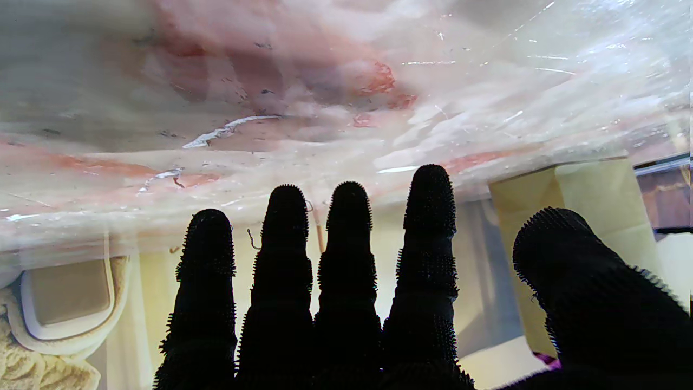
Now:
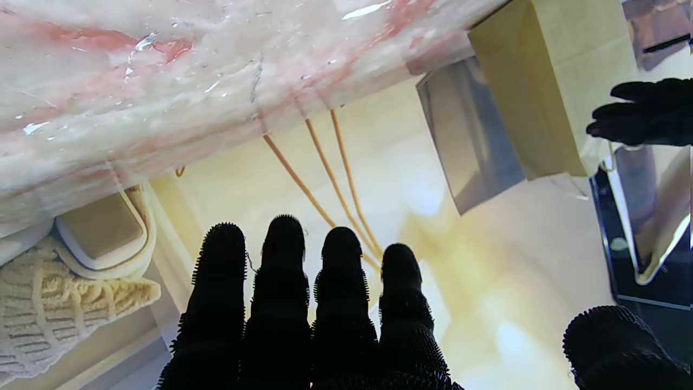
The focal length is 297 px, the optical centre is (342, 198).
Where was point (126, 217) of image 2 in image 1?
[99, 285]
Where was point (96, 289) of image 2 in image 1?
[28, 363]
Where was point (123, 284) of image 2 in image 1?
[60, 364]
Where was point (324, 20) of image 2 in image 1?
[359, 171]
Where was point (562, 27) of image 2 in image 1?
[585, 206]
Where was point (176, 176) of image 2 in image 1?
[169, 253]
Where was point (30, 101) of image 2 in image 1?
[21, 201]
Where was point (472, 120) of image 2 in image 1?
[482, 258]
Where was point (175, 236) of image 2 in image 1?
[141, 318]
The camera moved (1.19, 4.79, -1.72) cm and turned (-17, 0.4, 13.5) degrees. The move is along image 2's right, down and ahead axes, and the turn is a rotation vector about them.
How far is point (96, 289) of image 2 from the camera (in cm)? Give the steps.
Match in image 1: (28, 363)
Lens distortion: too large to triangulate
Depth ≈ 45.8 cm
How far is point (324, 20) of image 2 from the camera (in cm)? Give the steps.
Match in image 1: (359, 171)
Lens distortion: small
Corrected for the turn = (359, 171) rotated by (17, -0.4, -13.5) degrees = (340, 74)
Parallax in y = 74 - 20 = 54 px
Pixels from centre = 74 - 198 = -124 px
Depth = (focal length * move down - pixels from centre * move ahead) / parallax = (297 * 4.79 - (-124) * (-1.72)) / 54 = (1422.63 - 213.28) / 54 = 1209.35 / 54 = 22.4 cm
